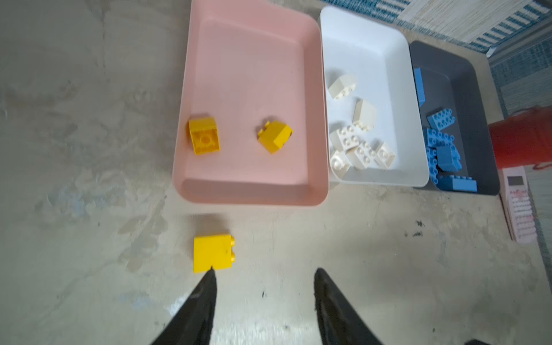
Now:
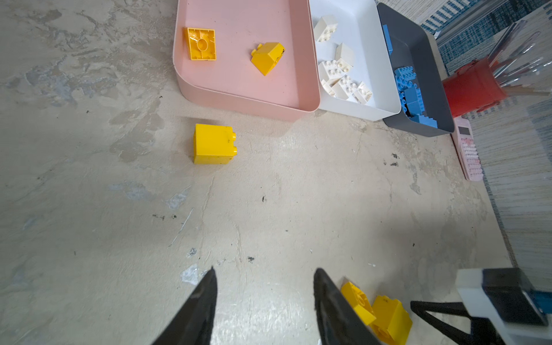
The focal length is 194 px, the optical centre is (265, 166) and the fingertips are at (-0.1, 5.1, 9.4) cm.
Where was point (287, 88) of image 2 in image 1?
[296, 166]
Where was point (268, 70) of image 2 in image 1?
[275, 152]
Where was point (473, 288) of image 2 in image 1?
out of view
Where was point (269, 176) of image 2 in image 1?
[271, 268]
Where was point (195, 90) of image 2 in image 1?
[195, 196]
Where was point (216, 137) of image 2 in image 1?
[213, 249]
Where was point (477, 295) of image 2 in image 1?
out of view
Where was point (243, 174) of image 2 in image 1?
[243, 269]
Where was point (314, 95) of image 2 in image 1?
[323, 181]
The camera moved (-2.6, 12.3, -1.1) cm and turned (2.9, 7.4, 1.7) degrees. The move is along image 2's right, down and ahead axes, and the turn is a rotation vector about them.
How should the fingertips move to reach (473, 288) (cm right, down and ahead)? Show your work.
In image 1: out of view, so can't triangulate
Depth ≈ 17.5 cm
Right of the camera ≈ 18.9 cm
Down from the camera ≈ 10.3 cm
Offset = (right, down, depth) - fingertips = (18.9, 10.3, 17.5) - (-0.1, 5.1, 9.4) = (19.0, 5.2, 8.1) cm
Would closing now pinch that exact spot? no
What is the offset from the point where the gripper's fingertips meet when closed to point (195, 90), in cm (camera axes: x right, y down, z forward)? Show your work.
In image 1: (195, 196)
Lens distortion: small
Corrected for the turn = (195, 196) rotated by (-2.9, -7.4, -1.7) degrees = (165, 211)
Parallax in y = 211 - 90 = 121 px
Pixels from centre = 211 - 166 = 45 px
Depth = (focal length · move down - pixels from centre · move ahead) / parallax = (194 · 12.3 - 45 · (-1.1)) / 121 = (2386.2 - (-49.5)) / 121 = 2435.7 / 121 = 20.1 cm
Right of the camera ≈ -7.3 cm
Down from the camera ≈ -7.4 cm
Offset = (right, down, depth) - fingertips = (-7.3, -7.4, 20.1) - (-0.1, 5.1, 9.4) = (-7.2, -12.5, 10.7) cm
Would closing now pinch that exact spot? no
